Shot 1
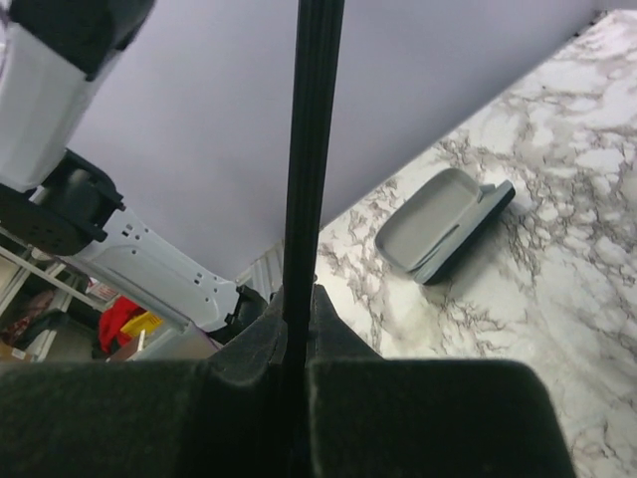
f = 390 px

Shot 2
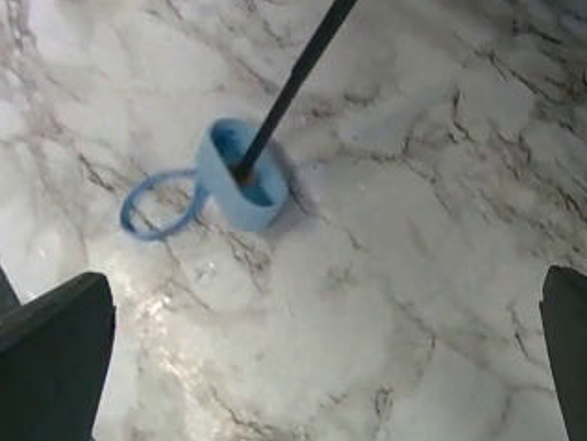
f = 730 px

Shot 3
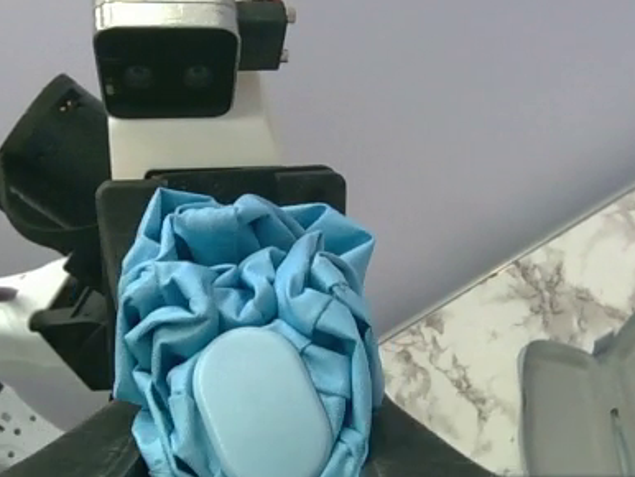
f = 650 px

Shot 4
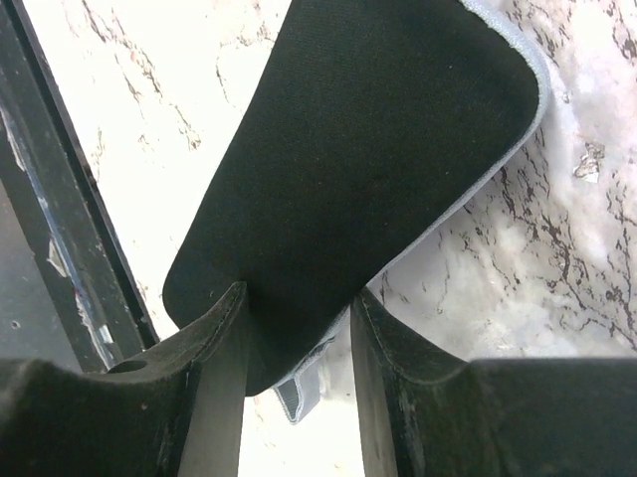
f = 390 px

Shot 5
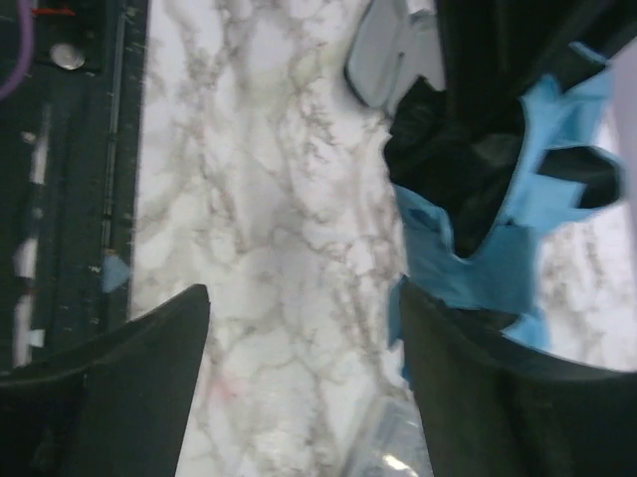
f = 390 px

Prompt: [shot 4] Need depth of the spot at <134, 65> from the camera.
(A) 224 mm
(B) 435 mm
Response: (A) 224 mm

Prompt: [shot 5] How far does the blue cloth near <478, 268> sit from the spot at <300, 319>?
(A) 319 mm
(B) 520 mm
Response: (A) 319 mm

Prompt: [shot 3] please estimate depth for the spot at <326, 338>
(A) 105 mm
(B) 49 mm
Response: (A) 105 mm

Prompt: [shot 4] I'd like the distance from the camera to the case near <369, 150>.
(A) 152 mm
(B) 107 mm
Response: (B) 107 mm

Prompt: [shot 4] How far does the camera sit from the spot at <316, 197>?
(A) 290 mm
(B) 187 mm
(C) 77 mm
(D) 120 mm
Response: (D) 120 mm

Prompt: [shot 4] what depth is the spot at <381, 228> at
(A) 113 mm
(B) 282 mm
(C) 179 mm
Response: (A) 113 mm

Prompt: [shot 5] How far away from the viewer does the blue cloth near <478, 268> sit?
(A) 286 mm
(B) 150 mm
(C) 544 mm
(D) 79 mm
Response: (B) 150 mm

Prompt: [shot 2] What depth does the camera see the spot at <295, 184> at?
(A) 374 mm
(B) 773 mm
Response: (A) 374 mm

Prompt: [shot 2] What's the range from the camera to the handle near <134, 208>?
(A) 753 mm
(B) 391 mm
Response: (B) 391 mm

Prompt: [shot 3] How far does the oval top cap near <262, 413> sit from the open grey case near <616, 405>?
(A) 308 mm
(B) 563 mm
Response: (B) 563 mm

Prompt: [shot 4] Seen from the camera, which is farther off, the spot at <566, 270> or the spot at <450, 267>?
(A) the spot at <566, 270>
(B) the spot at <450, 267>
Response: (B) the spot at <450, 267>

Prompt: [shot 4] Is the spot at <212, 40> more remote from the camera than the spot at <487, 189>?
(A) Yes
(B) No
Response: (A) Yes

